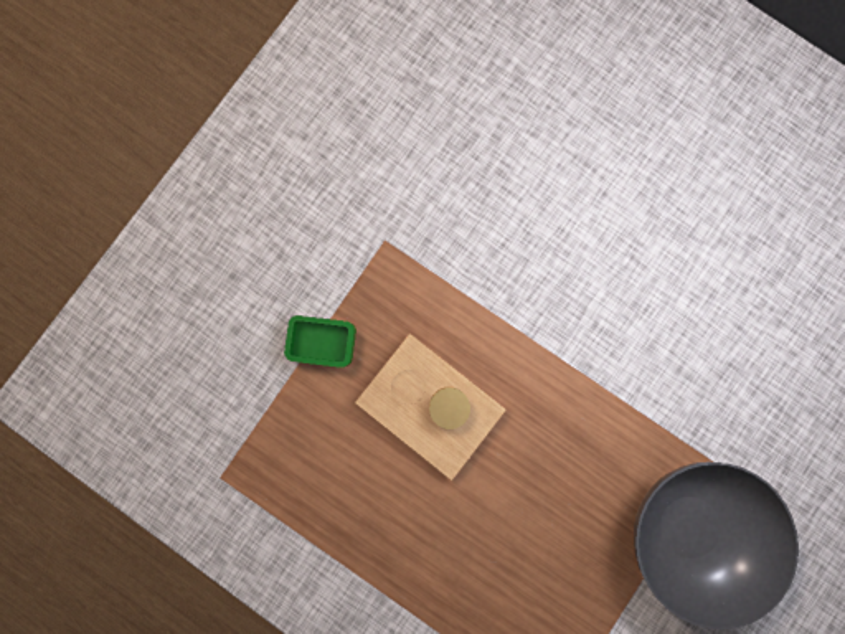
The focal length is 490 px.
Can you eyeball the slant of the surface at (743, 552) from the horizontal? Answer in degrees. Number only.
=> 39
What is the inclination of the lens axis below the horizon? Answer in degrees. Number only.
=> 86
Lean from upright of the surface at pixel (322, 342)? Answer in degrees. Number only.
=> 90
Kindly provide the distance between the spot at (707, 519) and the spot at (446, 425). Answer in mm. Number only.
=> 366
